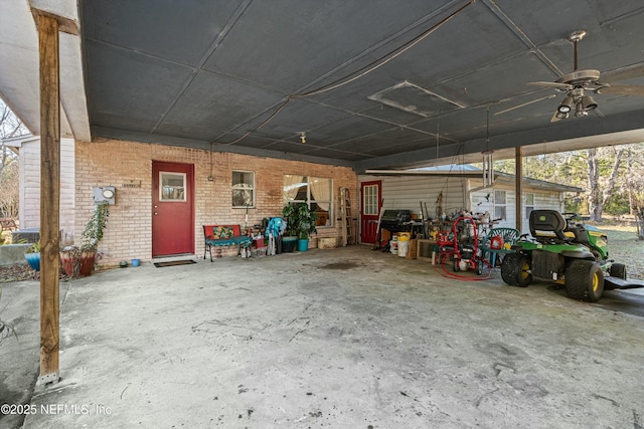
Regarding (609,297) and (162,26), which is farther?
(609,297)

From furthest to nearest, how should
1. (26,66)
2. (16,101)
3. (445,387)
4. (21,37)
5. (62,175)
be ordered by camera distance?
(62,175)
(16,101)
(26,66)
(21,37)
(445,387)

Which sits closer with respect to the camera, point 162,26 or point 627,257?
point 162,26

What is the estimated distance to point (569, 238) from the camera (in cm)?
435

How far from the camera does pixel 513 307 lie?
3645 mm

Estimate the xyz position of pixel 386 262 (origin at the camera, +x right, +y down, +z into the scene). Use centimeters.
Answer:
(148, 110, 666)

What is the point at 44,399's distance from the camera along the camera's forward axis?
189 cm

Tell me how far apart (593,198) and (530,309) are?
55.1 ft

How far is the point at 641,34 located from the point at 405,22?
220 cm

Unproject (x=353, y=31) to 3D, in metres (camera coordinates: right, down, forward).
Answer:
(0.29, -1.66, 2.64)

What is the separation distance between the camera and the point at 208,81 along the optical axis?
12.2ft

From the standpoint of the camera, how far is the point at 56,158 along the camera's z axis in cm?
207

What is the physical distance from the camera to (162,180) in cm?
664

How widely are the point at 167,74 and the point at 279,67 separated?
1.40 meters

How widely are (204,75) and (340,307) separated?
3.30 metres

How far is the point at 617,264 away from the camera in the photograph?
4430 mm

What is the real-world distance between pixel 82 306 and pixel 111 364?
71.0 inches

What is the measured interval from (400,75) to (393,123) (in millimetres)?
1939

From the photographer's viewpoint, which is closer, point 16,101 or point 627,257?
point 16,101

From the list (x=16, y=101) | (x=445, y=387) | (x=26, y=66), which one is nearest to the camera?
(x=445, y=387)

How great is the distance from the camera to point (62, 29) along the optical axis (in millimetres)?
2293

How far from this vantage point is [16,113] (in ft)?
14.1

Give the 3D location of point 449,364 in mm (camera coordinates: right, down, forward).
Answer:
(1021, 1203, 2336)
